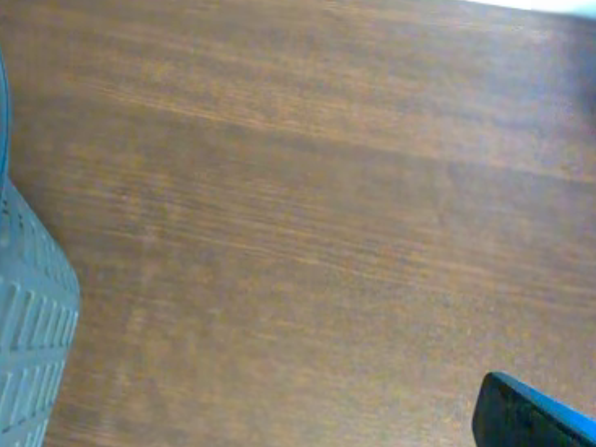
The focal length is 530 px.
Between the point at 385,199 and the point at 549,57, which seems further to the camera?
the point at 549,57

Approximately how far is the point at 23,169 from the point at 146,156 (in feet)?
0.324

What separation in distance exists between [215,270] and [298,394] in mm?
107

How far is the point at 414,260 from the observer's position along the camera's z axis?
1.359ft

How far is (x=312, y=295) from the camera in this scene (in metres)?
0.397

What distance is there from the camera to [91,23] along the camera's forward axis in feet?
1.411

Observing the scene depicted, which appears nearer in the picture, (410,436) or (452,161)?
(410,436)

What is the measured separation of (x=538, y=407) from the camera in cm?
8.6

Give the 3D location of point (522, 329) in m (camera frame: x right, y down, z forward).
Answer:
(0.162, 0.077, 0.412)

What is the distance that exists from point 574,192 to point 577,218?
0.069 ft

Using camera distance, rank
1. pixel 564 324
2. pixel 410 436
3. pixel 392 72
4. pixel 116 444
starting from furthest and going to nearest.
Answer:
1. pixel 392 72
2. pixel 564 324
3. pixel 410 436
4. pixel 116 444

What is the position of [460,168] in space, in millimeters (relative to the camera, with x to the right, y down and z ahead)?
(126, -44, 438)

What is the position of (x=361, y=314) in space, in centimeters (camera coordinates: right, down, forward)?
(4.5, 6.7, 39.9)

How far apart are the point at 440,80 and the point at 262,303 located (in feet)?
0.777

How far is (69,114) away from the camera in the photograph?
407mm

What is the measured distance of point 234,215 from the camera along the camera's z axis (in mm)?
405

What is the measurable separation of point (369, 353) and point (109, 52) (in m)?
0.318

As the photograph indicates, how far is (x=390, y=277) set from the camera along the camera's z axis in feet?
1.342

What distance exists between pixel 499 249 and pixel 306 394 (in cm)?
18.3

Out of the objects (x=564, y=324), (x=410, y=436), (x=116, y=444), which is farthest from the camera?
(x=564, y=324)

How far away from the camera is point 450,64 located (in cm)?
46.1

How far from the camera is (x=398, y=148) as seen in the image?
0.436 meters

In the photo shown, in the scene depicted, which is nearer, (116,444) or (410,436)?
(116,444)
